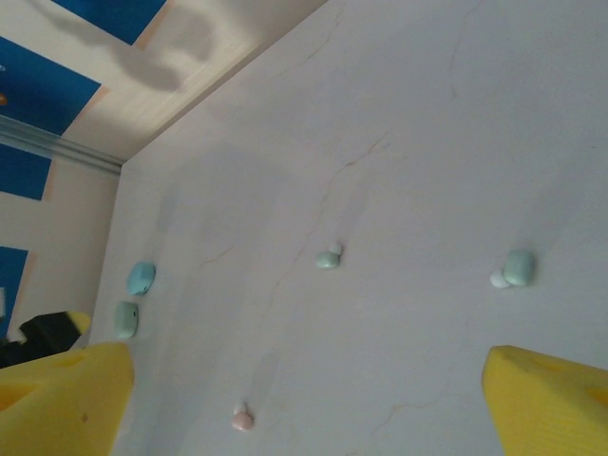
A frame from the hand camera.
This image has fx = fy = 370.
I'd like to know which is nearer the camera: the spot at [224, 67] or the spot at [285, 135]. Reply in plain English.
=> The closer one is the spot at [285, 135].
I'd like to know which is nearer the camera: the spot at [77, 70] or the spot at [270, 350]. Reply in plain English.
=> The closer one is the spot at [270, 350].
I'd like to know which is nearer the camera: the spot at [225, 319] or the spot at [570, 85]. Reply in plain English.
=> The closer one is the spot at [570, 85].
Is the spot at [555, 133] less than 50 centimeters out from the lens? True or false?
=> true
